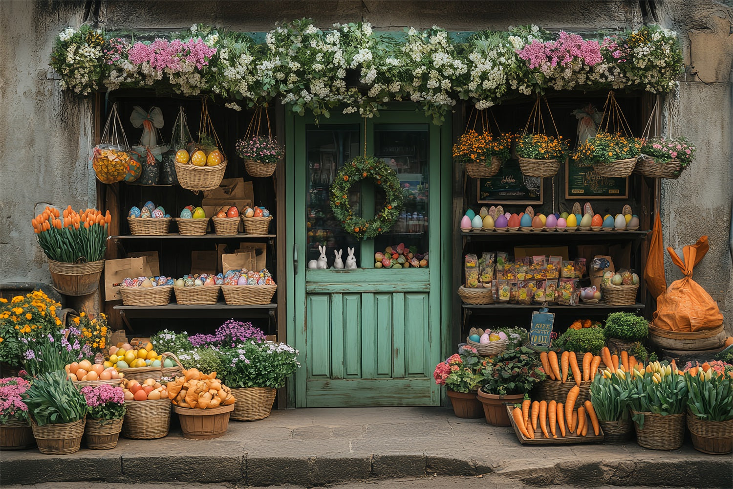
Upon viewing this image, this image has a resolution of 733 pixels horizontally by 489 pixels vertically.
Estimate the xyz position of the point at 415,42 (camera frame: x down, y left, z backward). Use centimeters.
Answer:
(-183, -44, -617)

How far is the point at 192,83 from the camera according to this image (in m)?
6.22

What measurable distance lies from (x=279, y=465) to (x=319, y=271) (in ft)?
7.40

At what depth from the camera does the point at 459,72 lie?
20.1 ft

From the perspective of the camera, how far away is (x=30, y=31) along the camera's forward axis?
6.67 metres

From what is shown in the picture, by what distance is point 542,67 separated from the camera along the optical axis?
6.17m

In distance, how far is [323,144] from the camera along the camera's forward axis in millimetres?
7055

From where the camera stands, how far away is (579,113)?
692 centimetres

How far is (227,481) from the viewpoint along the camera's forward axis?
535 cm

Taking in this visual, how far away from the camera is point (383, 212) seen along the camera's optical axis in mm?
6797

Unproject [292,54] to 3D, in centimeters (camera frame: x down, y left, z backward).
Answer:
(-171, 67, -612)

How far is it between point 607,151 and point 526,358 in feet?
6.65

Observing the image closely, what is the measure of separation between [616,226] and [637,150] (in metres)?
0.83

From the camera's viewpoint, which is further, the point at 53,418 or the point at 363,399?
the point at 363,399

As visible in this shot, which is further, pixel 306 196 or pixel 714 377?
pixel 306 196

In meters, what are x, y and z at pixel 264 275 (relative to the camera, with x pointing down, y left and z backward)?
(0.31, 1.04, -6.88)

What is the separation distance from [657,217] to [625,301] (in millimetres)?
883

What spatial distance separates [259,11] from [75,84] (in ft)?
6.24

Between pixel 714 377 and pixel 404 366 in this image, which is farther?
pixel 404 366

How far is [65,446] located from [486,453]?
3.29 meters

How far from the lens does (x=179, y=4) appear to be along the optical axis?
6.75m
